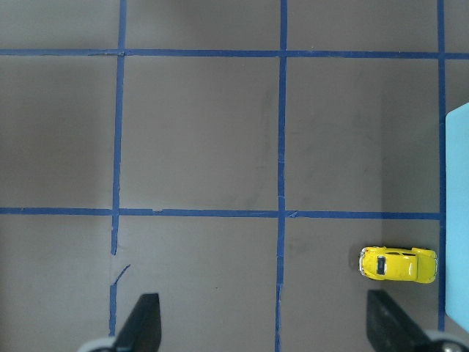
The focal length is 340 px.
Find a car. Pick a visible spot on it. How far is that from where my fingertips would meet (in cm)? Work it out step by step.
Where the fingertips would meet: pixel (261, 301), depth: about 16.0 cm
Car: pixel (382, 263), depth: about 46.8 cm
Forward = object depth - fingertip depth = 46.8 - 16.0 = 30.8 cm
Right of the fingertips: about 18.7 cm
Down from the fingertips: about 6.4 cm
Distance = sqrt(forward^2 + right^2 + down^2) = sqrt(30.8^2 + 18.7^2 + 6.4^2) = 36.6 cm
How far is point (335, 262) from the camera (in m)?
0.502
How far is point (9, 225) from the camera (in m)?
0.505
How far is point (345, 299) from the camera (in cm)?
50.1
